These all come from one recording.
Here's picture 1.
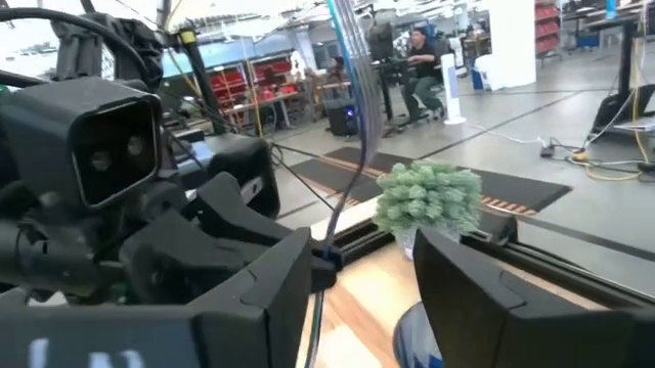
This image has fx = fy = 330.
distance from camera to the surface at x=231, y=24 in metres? 4.15 m.
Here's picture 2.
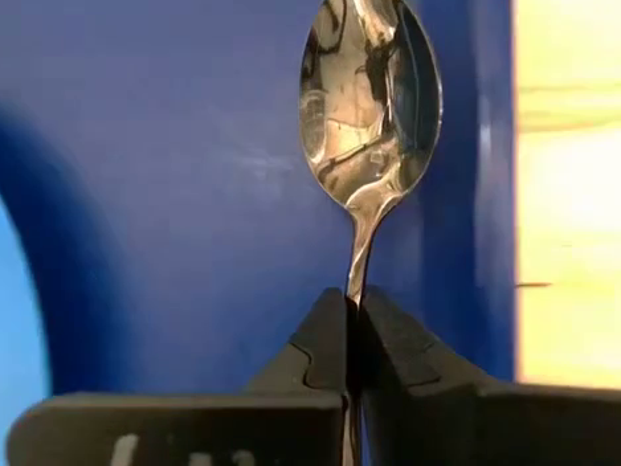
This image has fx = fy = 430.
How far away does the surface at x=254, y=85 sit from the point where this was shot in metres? 0.14 m.
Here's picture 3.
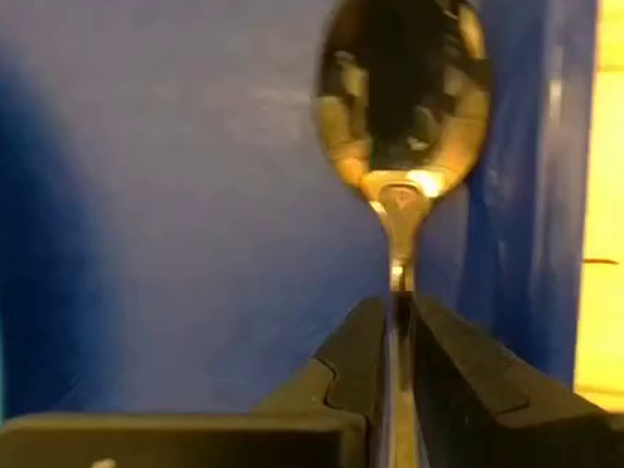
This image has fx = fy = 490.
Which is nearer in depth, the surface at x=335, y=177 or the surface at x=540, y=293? The surface at x=540, y=293.
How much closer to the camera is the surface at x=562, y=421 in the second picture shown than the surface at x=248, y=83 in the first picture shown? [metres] 4.33 m.
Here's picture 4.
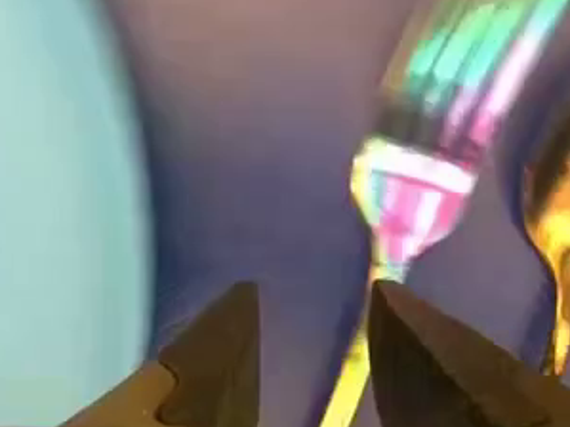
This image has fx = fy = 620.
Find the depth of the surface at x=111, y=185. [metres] 0.13 m.
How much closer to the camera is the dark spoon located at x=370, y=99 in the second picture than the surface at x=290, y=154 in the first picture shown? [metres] 4.05 m.
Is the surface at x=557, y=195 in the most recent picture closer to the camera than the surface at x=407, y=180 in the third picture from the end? No.
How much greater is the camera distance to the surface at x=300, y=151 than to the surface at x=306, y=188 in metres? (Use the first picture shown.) 1.11 m.
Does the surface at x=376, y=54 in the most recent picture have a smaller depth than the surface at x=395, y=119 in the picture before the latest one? No.
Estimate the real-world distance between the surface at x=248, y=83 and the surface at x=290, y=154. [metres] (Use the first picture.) 1.14 m.
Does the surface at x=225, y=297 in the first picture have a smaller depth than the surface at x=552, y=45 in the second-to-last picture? Yes.
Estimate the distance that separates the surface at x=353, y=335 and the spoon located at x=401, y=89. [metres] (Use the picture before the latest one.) 0.05 m.
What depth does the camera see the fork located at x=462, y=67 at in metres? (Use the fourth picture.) 0.14 m.
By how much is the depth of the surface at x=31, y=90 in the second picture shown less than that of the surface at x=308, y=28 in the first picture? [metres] 4.25 m.
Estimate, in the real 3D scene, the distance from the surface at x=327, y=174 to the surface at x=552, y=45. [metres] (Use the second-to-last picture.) 0.06 m.
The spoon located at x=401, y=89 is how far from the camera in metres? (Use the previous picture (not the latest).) 0.10 m.
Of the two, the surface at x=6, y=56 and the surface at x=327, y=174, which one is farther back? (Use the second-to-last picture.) The surface at x=6, y=56.
